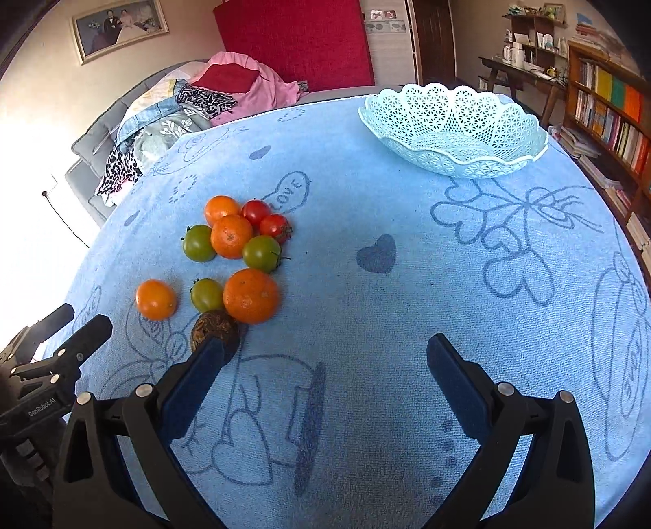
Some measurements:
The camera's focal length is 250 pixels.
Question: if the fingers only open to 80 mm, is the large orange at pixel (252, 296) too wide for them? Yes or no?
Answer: no

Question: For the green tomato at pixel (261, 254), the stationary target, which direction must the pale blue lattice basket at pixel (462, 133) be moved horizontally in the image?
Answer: left

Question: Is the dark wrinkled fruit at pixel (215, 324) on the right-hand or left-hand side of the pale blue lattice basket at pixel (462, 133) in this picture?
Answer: left

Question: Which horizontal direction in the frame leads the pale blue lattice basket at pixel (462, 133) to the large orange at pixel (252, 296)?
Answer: left

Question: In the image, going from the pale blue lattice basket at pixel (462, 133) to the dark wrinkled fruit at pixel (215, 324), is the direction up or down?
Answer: down

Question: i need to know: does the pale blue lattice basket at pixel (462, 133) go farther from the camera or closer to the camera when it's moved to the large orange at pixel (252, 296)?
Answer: closer

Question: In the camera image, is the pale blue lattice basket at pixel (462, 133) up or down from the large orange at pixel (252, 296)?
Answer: up

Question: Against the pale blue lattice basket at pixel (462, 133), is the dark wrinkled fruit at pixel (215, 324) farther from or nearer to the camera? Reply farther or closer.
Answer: closer

